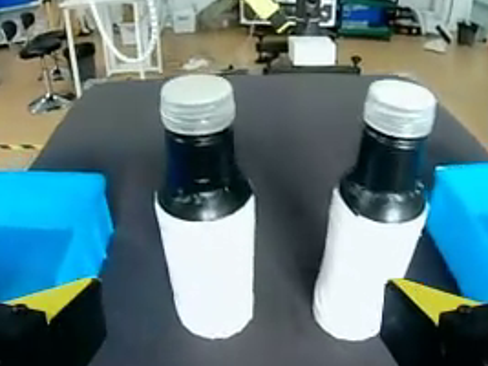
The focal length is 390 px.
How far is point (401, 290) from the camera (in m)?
0.093
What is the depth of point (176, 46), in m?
3.570
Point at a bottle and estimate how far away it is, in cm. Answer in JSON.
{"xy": [381, 196], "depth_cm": 21.8}
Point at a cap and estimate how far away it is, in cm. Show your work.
Pixel: (198, 107)
Opposite edges: (161, 105), (234, 105)
Size in the image = 234 - 161 = 73 px
True size: about 3.8 cm
Depth = focal length * true size / size in the image = 390 * 3.8 / 73 = 20.3 cm
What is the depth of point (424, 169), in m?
0.491
